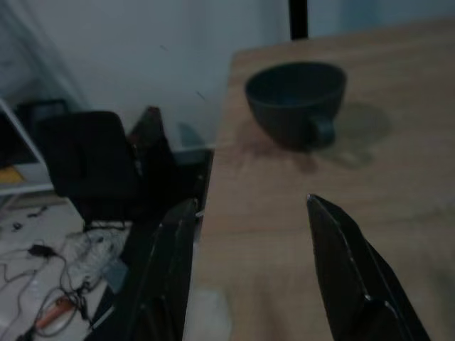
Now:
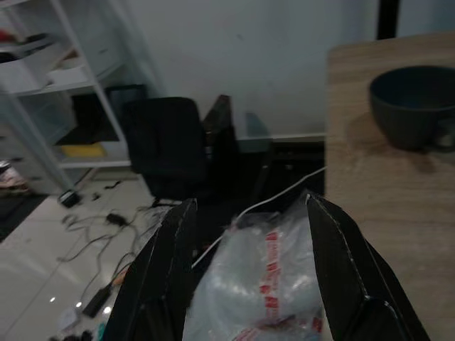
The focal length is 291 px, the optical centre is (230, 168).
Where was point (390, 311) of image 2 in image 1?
on the gripper
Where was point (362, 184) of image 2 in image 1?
[243, 191]
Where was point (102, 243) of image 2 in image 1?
[23, 280]
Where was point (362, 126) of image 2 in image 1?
[254, 128]
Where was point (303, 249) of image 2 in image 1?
hidden
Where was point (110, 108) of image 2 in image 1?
[22, 127]
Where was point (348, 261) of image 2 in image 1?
on the gripper
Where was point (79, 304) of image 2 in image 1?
out of view
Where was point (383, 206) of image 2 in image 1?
[260, 214]
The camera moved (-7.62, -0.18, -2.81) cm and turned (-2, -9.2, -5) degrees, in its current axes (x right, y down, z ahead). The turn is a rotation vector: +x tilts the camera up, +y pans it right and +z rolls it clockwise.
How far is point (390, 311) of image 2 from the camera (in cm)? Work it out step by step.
Match in image 1: it moves with the camera, so can't triangulate
Depth by eye ≈ 6.2 cm
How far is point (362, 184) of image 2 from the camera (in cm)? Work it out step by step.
Match in image 1: (243, 191)
Lens distortion: small
With the camera's turn undone = (243, 191) rotated by (2, 9.2, 5) degrees = (289, 184)
Parallax in x = 289 - 362 = -73 px
Pixels from centre = 289 - 230 = 59 px
Depth = (focal length * move right - pixels from centre * move ahead) / parallax = (291 * (-7.62) - 59 * (-2.81)) / (-73) = (-2217.42 - (-165.79)) / (-73) = -2051.63 / (-73) = 28.1 cm
